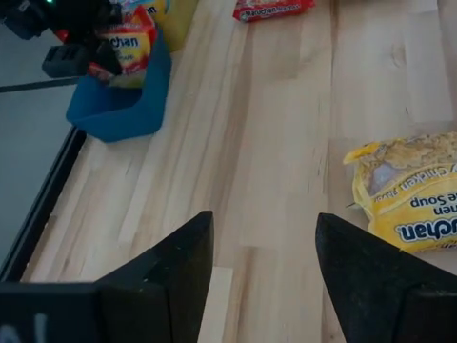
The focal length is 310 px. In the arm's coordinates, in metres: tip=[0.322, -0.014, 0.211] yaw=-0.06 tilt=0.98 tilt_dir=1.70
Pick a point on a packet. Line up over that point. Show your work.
Packet: at (443, 196)
Where the gripper would land: (317, 326)
Offset right in the picture ~ 0.123 m
Offset up in the picture ~ 0.089 m
Picture right, in the arm's axes = (cos(yaw), sin(yaw)) = (cos(-0.06), sin(-0.06)) = (0.998, -0.060)
Picture up, in the arm's axes = (-sin(yaw), cos(yaw)) = (0.060, 0.998)
Move = offset right * picture right + offset up * picture up = 0.123 * (0.998, -0.060) + 0.089 * (0.060, 0.998) = (0.128, 0.081) m
Goal = tip + move = (0.322, -0.014) + (0.128, 0.081) = (0.450, 0.067) m
Distance to move = sqrt(0.128**2 + 0.081**2) = 0.151 m
Lined up before the move (within 0.02 m)? 0.151 >= 0.02, so no
